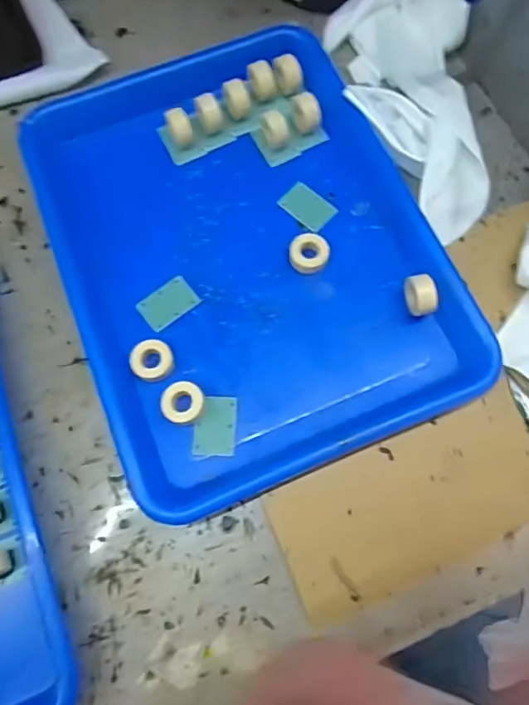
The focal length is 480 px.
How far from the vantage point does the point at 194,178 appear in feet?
1.25

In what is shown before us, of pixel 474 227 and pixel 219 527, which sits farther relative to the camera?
pixel 474 227

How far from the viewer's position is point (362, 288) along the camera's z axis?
0.35m

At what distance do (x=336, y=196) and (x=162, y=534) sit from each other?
0.911 feet

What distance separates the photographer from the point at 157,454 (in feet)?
1.01

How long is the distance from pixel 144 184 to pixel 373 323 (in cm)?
20.7

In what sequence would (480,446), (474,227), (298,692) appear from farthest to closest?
(474,227), (480,446), (298,692)

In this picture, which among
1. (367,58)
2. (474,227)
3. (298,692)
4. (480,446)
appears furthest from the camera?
(367,58)

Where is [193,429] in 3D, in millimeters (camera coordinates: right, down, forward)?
(-47, 51, 319)

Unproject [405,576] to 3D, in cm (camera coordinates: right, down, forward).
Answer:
(8.9, 14.1, 30.1)

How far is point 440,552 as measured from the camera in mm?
305

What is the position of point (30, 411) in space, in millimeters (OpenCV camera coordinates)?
(-162, 41, 332)

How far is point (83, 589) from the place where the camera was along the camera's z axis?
0.983 feet

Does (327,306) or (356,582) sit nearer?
(356,582)

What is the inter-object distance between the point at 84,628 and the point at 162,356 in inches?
6.86

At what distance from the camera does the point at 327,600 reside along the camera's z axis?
0.967 feet

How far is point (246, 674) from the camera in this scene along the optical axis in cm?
28.7

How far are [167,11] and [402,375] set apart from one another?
15.48 inches

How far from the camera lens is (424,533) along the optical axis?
308 mm

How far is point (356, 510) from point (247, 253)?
0.651ft

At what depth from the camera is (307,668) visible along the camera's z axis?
11.26 inches

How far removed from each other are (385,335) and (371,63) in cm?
24.4
